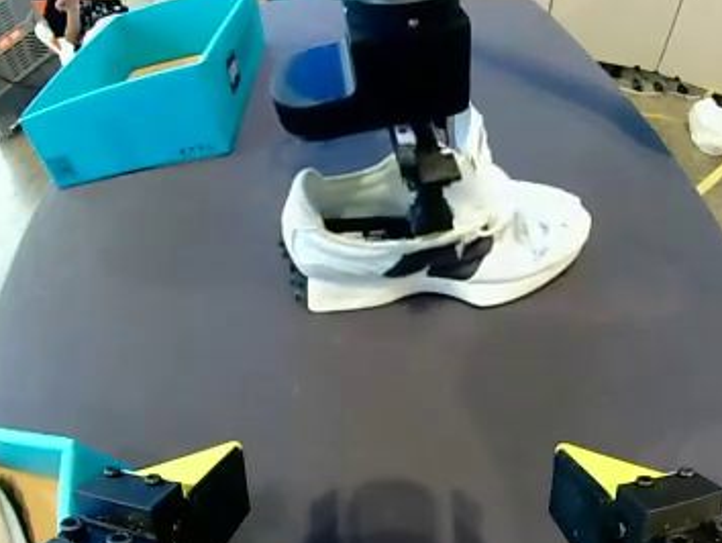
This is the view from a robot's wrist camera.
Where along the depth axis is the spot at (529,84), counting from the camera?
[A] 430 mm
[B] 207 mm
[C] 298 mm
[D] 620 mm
[D] 620 mm

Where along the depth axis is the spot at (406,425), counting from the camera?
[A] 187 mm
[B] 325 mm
[B] 325 mm

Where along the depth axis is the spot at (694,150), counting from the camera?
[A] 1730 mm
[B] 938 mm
[A] 1730 mm

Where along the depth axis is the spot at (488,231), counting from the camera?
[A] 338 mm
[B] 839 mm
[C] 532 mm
[A] 338 mm

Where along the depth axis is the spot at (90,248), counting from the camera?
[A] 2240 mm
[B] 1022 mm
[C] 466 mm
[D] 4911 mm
[C] 466 mm

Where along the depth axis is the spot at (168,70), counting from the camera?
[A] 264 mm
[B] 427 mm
[B] 427 mm

